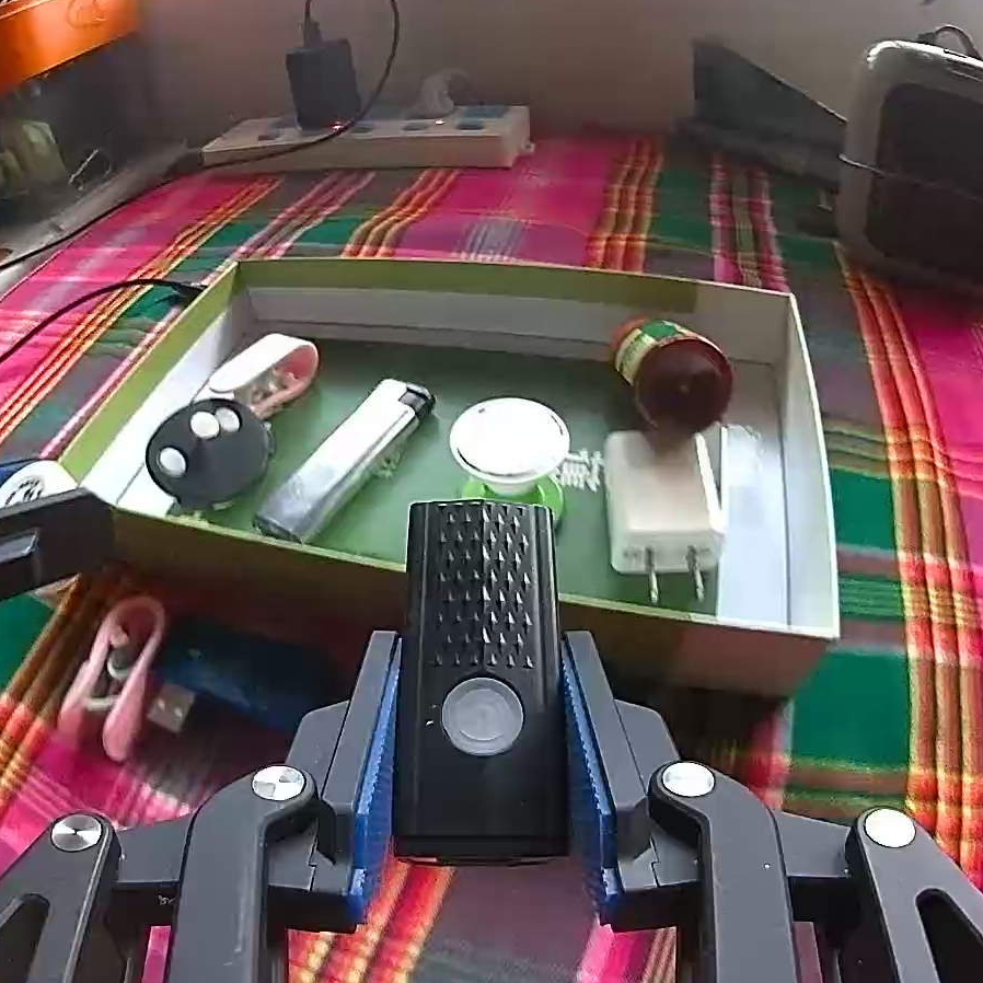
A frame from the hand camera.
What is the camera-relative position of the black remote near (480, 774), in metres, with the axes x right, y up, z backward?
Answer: (0.001, -0.044, -0.095)
